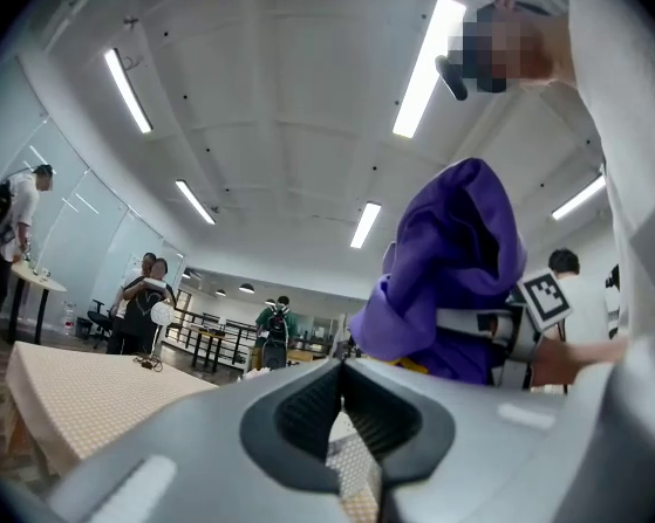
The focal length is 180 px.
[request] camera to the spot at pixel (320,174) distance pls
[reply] About 296 centimetres.
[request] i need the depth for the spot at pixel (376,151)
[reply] About 229 centimetres.
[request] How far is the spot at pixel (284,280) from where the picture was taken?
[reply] About 400 centimetres.
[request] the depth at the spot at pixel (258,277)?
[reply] About 396 centimetres.
